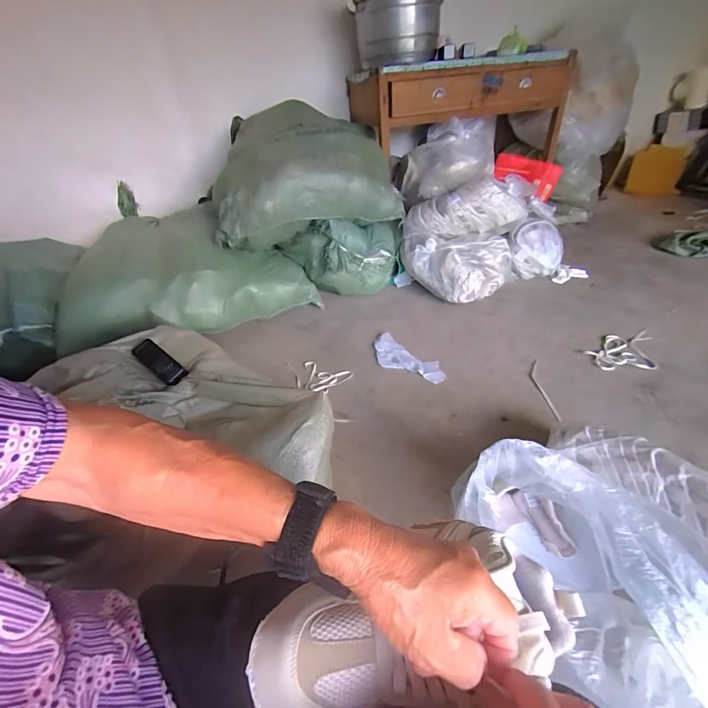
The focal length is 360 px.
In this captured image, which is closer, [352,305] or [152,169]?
[352,305]

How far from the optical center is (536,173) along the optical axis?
189.0 cm

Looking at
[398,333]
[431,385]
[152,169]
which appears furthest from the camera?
[152,169]

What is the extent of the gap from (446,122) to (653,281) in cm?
115.5

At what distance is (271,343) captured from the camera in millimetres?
1285

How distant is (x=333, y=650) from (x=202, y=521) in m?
0.123

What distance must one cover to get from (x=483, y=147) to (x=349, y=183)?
2.149 feet

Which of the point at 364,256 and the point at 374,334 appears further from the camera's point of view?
the point at 364,256

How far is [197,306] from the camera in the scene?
1.254 m

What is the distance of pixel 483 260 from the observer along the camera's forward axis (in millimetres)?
1404

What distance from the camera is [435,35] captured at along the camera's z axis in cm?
158.7

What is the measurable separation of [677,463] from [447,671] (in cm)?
68.2

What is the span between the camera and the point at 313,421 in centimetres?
71.8

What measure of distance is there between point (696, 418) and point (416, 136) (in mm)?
2273

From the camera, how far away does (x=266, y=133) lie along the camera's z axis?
1.551 m

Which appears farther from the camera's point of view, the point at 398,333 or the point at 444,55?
the point at 444,55

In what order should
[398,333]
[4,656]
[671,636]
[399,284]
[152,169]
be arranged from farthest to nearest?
[152,169]
[399,284]
[398,333]
[671,636]
[4,656]

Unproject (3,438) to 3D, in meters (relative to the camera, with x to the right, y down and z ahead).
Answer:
(-0.178, 0.043, 0.181)

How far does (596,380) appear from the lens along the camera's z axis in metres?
1.004

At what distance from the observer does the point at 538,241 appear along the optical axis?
150.8 cm

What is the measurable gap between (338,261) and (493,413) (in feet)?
2.668

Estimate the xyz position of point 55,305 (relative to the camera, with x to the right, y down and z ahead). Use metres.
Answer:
(-1.061, -0.171, 1.265)

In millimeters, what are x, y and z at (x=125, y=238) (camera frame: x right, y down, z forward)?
(-986, -500, 1535)
